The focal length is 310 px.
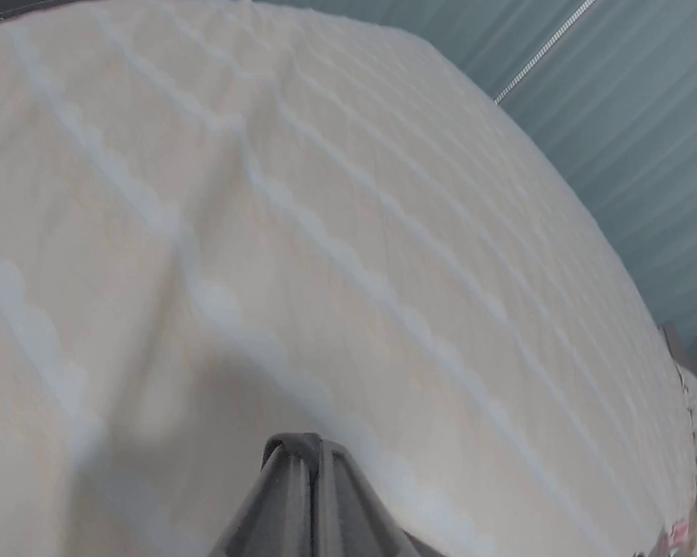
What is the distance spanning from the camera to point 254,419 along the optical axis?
0.354 ft

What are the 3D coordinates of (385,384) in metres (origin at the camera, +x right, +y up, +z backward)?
(0.019, -0.052, -0.147)

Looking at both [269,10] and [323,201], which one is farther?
[269,10]

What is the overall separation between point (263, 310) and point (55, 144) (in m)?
0.144

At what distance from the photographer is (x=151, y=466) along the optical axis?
0.081m

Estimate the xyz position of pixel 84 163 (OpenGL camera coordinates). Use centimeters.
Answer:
(-13.0, 6.0, -11.5)

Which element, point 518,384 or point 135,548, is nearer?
point 135,548

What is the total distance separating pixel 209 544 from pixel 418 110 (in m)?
0.453

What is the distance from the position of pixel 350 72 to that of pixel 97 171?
1.048 ft

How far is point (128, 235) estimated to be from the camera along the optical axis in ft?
0.373

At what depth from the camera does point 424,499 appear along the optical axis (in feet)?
0.418

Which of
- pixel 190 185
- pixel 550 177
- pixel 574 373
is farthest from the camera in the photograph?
pixel 550 177

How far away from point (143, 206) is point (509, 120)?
96.6cm

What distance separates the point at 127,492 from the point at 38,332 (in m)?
0.067

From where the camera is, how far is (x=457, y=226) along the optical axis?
26.3 centimetres

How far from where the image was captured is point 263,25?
291 millimetres

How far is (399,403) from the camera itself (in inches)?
5.74

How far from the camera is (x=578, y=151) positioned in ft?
3.307

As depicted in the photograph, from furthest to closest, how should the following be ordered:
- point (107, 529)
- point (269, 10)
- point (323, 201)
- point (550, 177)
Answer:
point (550, 177) > point (269, 10) > point (323, 201) > point (107, 529)

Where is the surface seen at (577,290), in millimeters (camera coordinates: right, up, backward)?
(325, -15, -385)

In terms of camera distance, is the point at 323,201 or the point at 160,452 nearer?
the point at 160,452

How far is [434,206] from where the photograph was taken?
25.8 centimetres

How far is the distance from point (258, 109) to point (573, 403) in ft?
1.211
